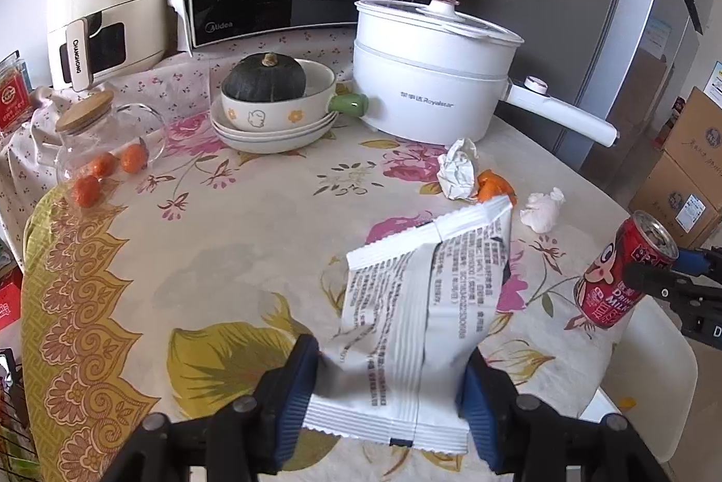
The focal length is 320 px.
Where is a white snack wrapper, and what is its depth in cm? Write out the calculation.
Location: (456, 166)
Opposite edges: (439, 168), (475, 169)
Apparent size = √((475 − 439)² + (169 − 168)²) = 36 px
True size ≈ 3.8 cm
Distance = focal length × true size / apparent size = 320 × 3.8 / 36 = 33.8 cm
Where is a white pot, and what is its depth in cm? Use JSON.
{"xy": [434, 84], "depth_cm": 32.8}
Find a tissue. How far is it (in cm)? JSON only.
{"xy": [540, 212], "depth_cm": 32.0}
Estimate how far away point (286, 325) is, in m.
0.23
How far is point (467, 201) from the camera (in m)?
0.35
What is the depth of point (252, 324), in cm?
22.8
